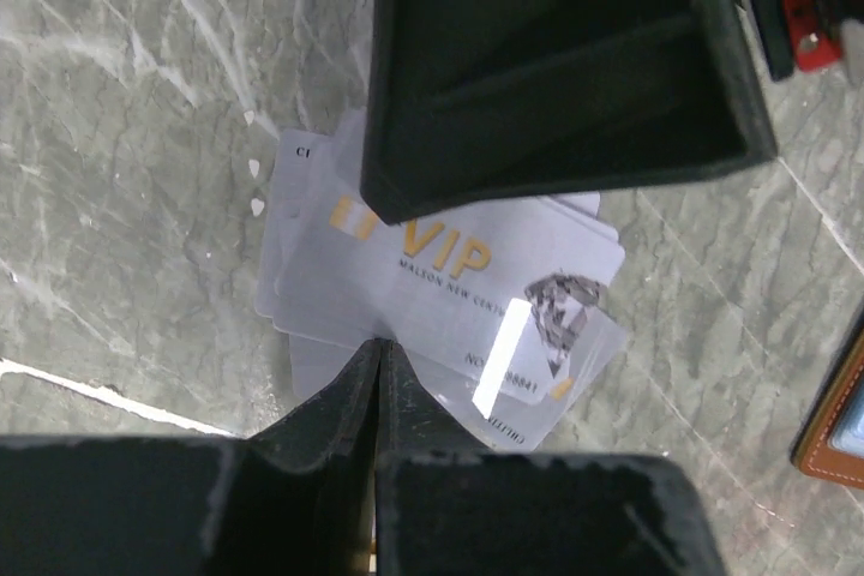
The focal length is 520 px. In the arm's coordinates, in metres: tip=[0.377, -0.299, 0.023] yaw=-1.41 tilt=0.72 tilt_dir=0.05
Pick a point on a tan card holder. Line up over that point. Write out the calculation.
Tan card holder: pixel (823, 462)
Spot straight below the gripper: (381, 343)
Gap right in the image ~ 0.157 m
Gap up in the image ~ -0.046 m
Image right, in the arm's axes = (cos(yaw), sin(yaw)) = (cos(-1.41), sin(-1.41)) = (0.160, -0.987)
Image up, in the arm's axes = (-sin(yaw), cos(yaw)) = (0.987, 0.160)
Move = gap right * image right + gap up * image up = 0.157 * (0.160, -0.987) + (-0.046) * (0.987, 0.160) = (-0.020, -0.162) m
Target = tip + move = (0.377, -0.299) + (-0.020, -0.162) = (0.357, -0.461) m
Length of the move = sqrt((-0.020)**2 + (-0.162)**2) = 0.163 m
Lined up before the move (within 0.02 m)? 0.163 >= 0.02, so no
